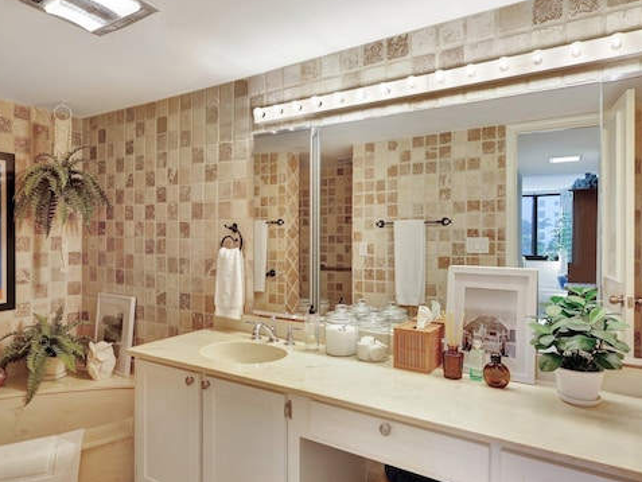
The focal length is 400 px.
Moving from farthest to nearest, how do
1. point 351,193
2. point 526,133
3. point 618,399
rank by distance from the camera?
point 351,193 → point 526,133 → point 618,399

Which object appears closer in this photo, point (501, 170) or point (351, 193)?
point (501, 170)

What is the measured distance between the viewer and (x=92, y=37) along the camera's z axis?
182 centimetres

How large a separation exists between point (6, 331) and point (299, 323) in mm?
2062

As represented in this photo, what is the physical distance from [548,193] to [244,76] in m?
1.68

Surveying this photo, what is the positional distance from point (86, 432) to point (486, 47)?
106 inches

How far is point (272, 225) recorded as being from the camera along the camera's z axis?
7.36 feet

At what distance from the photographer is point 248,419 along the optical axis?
1569mm

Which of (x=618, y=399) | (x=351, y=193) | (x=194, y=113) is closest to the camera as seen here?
(x=618, y=399)

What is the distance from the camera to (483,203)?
1.63 m

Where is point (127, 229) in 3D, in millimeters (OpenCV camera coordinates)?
(-1361, -79, 2828)

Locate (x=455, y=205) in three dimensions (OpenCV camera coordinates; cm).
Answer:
(58, -15, 170)

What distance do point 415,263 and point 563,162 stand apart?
2.28ft

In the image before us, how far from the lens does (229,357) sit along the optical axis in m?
2.07

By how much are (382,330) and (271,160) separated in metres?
1.11

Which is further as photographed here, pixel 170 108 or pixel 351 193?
pixel 170 108

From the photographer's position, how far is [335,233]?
203cm

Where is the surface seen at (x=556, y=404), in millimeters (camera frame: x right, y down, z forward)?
(765, 531, 1274)

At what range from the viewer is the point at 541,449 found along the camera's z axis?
3.30ft

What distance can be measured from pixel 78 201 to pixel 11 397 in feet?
4.09

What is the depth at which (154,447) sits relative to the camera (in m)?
1.89

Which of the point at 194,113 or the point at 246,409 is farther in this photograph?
the point at 194,113

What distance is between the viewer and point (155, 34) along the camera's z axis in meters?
1.79
